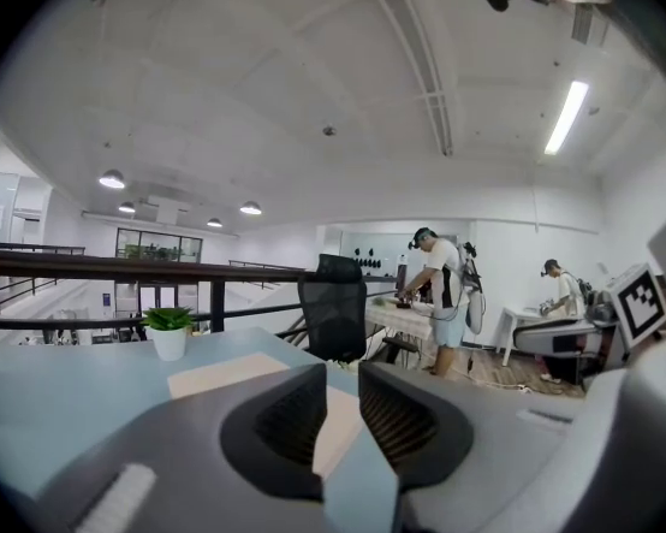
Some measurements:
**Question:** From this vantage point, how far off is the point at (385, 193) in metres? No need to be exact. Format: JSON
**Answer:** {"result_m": 3.3}

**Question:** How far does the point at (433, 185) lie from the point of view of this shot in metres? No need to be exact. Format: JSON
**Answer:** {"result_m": 2.8}

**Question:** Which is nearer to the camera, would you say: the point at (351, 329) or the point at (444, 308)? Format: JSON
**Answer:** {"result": "point at (351, 329)"}

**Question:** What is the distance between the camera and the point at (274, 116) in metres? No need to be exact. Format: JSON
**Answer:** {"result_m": 2.6}

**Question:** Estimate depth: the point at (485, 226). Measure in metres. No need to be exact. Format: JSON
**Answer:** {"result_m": 2.4}

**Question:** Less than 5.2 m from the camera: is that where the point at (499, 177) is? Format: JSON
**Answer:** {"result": true}

